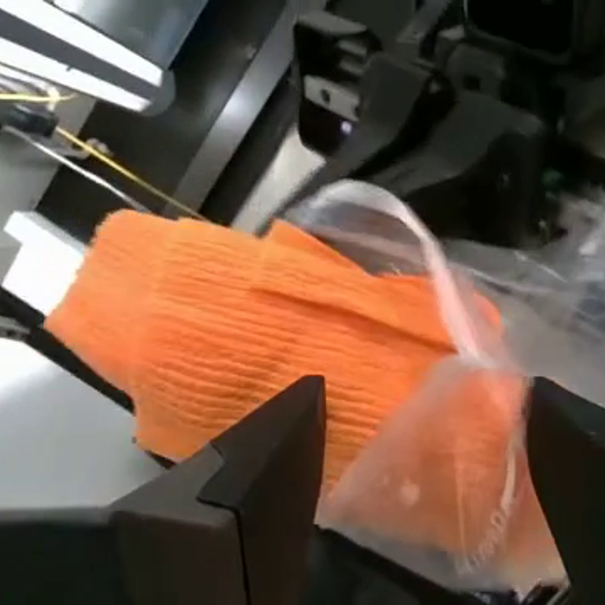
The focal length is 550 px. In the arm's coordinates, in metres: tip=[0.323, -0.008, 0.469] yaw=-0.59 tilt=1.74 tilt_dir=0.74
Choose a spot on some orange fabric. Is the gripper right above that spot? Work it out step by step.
Orange fabric: pixel (207, 311)
Spot straight below the gripper: (447, 411)
Error right in the image ≈ -0.015 m
Error up in the image ≈ 0.013 m
Image right, in the arm's axes = (cos(yaw), sin(yaw)) = (cos(-0.59), sin(-0.59)) = (0.831, -0.556)
Image up, in the arm's axes = (-sin(yaw), cos(yaw)) = (0.556, 0.831)
Move = error right × image right + error up × image up = -0.015 × (0.831, -0.556) + 0.013 × (0.556, 0.831) = (-0.005, 0.019) m
Target = tip + move = (0.323, -0.008) + (-0.005, 0.019) = (0.318, 0.011) m
Distance to move = √((-0.005)² + 0.019²) = 0.01965 m
Lined up (within 0.02 m)? 0.01965 < 0.02, so yes
